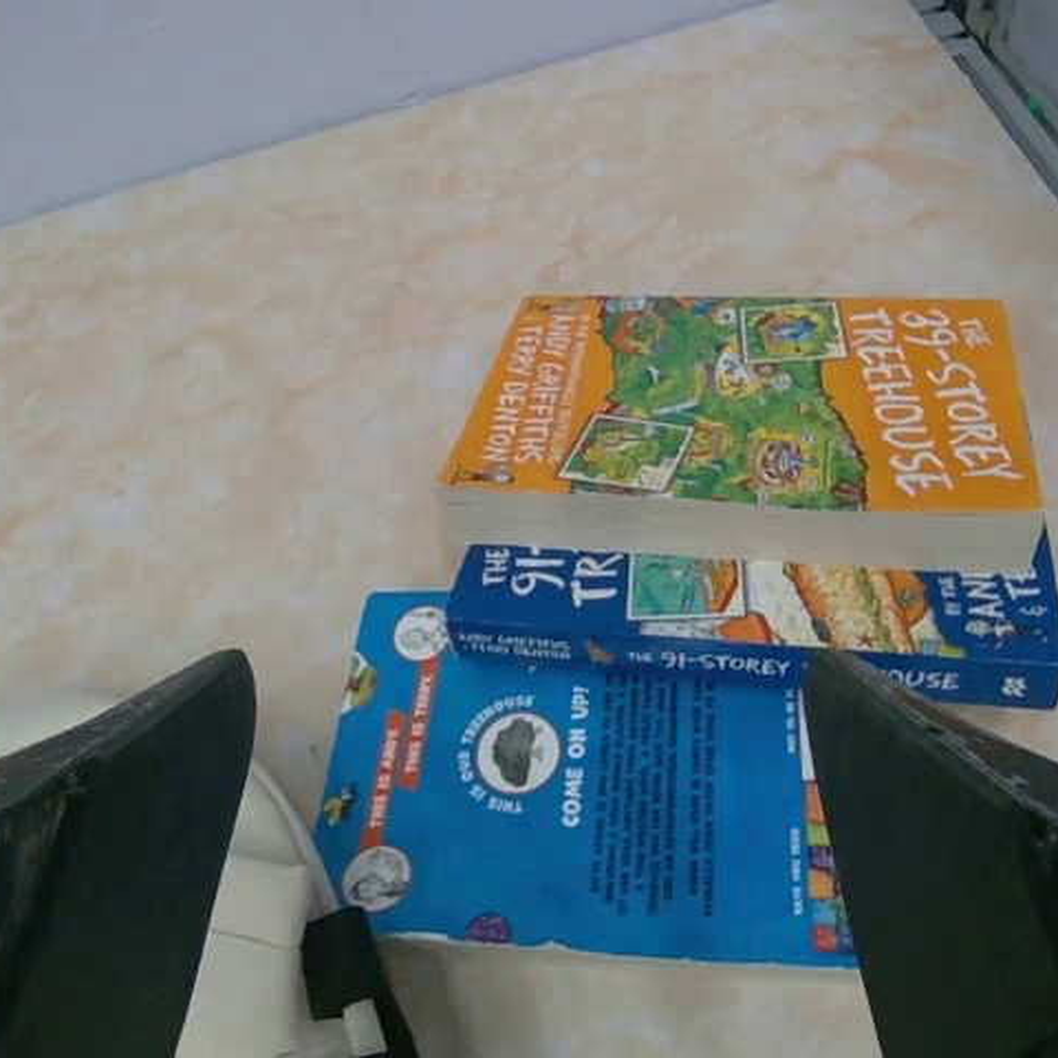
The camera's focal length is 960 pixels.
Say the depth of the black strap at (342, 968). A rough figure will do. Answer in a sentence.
The depth of the black strap at (342, 968) is 274 mm.

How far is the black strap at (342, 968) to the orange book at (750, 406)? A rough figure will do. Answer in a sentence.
The black strap at (342, 968) and the orange book at (750, 406) are 230 mm apart.

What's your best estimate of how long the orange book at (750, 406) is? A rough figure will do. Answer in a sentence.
Measured end to end, the orange book at (750, 406) is approximately 197 mm.

